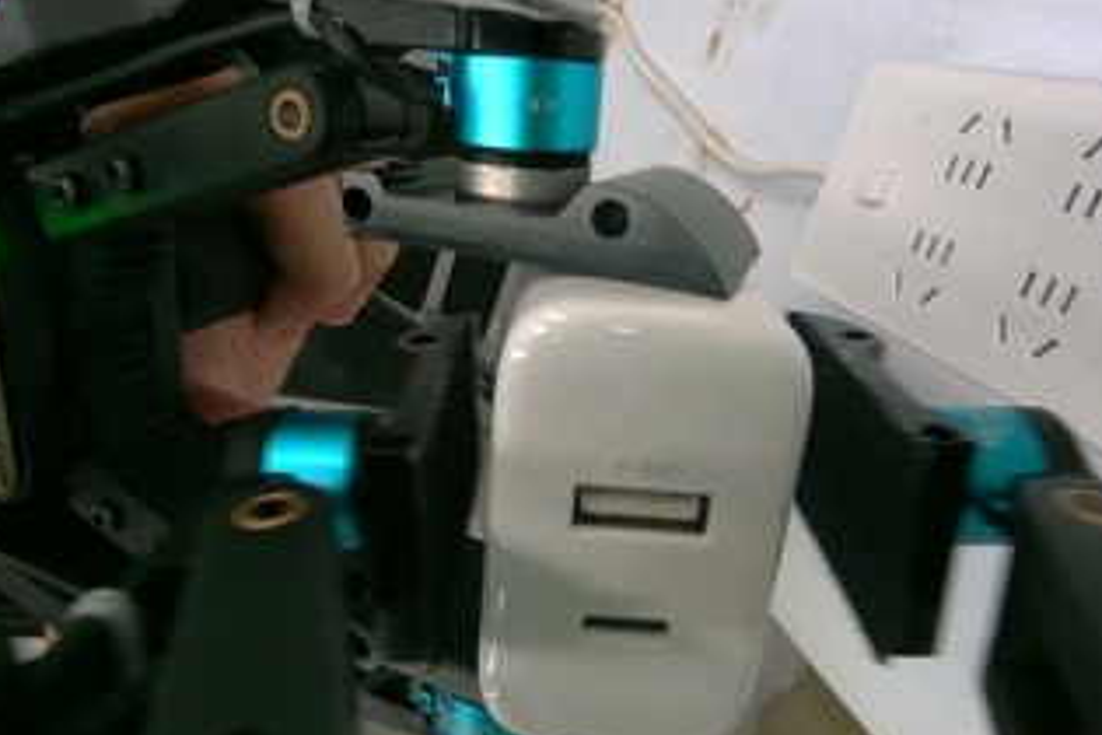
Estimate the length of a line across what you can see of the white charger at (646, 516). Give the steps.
True size ~ 2.2 cm
Opposite edges: (486, 503), (782, 528)
Apparent size = sqrt((782 - 486)**2 + (528 - 503)**2) = 297 px
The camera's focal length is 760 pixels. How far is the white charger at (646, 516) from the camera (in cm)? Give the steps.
Depth = focal length * true size / apparent size = 760 * 2.2 / 297 = 5.6 cm
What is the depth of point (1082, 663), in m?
0.064
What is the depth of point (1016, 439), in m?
0.091
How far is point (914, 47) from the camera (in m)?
0.300
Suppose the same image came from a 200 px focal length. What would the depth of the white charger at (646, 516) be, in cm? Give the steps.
Depth = focal length * true size / apparent size = 200 * 2.2 / 297 = 1.5 cm
